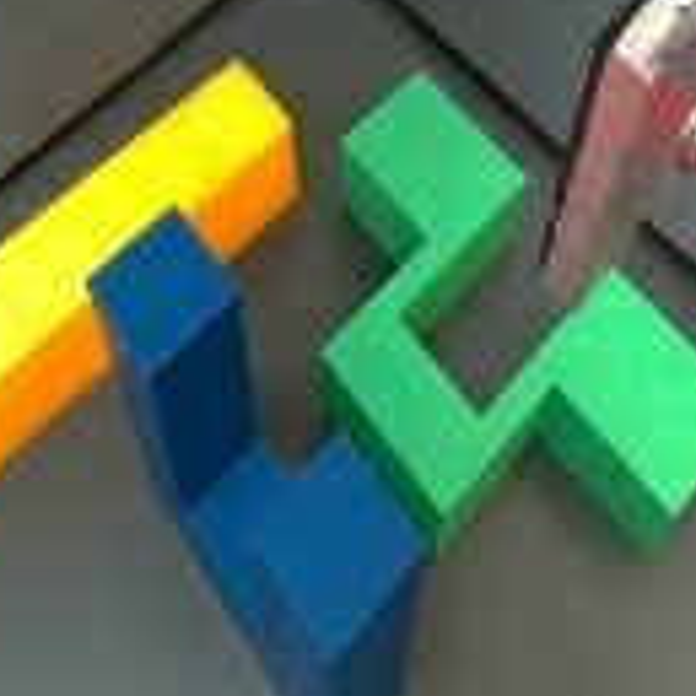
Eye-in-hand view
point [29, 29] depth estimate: 35.2 cm.
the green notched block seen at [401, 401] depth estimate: 29.0 cm.
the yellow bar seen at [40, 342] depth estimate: 29.1 cm.
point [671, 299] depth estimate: 34.2 cm.
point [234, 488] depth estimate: 27.1 cm.
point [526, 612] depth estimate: 29.3 cm.
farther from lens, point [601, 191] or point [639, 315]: Point [639, 315].
